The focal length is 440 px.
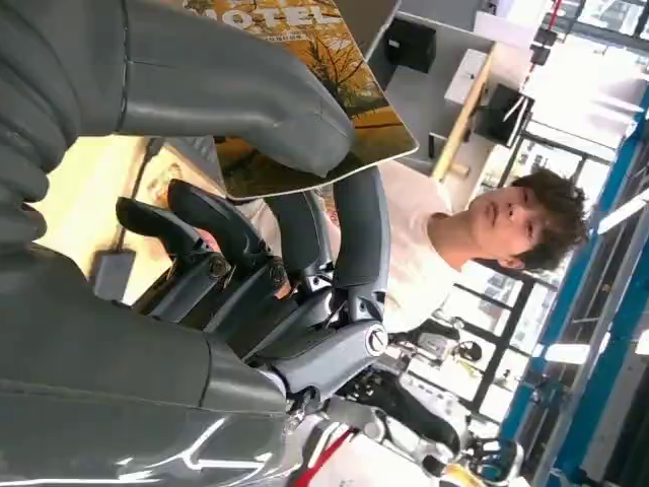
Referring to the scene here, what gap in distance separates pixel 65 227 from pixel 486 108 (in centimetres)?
329.7

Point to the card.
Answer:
(333,71)

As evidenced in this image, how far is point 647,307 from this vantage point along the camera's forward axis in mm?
4132

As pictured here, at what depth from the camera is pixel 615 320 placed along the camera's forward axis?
13.605 ft

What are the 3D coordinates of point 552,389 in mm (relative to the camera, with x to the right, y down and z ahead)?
(2249, 1439, 4185)

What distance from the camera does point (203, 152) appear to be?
2.053 ft

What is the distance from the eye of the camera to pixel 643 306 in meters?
4.144

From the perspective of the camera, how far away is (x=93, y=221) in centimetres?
49.7

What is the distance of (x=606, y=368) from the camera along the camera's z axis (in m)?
4.016

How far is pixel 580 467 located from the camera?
3892 millimetres

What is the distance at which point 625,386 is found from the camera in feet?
12.943

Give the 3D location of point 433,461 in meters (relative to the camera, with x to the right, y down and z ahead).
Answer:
(0.447, 0.890, 1.757)
